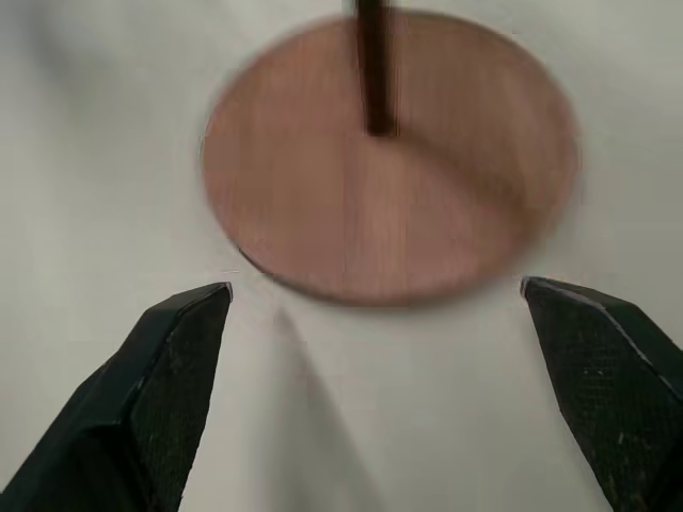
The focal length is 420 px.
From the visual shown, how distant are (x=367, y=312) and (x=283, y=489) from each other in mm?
59

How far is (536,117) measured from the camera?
6.33 inches

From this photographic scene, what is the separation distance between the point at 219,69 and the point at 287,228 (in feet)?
0.36

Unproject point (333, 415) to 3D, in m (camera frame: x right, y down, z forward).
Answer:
(-0.001, 0.048, 0.127)

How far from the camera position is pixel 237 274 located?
153 millimetres

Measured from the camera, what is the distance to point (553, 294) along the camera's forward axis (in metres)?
0.09

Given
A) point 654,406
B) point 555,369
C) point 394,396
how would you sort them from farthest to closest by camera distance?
point 394,396
point 555,369
point 654,406

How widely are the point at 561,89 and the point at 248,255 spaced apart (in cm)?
15.2

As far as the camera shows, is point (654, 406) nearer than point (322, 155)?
Yes

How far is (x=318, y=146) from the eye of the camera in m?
0.16

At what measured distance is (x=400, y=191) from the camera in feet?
0.49

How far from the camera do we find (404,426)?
0.401 ft

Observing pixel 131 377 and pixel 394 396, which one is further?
pixel 394 396

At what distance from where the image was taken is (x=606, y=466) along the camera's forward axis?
6.9 centimetres

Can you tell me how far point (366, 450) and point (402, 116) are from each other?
121mm

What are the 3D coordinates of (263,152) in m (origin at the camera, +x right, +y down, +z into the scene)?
(-0.029, -0.041, 0.165)

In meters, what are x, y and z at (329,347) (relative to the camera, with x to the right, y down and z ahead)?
(-0.002, 0.030, 0.137)

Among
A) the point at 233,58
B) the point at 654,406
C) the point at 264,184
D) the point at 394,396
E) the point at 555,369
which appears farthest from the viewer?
the point at 233,58

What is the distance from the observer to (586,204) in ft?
0.50

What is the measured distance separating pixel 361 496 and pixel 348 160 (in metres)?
0.11

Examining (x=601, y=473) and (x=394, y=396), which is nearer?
(x=601, y=473)

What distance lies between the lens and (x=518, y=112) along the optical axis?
0.16m

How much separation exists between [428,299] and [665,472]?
83mm
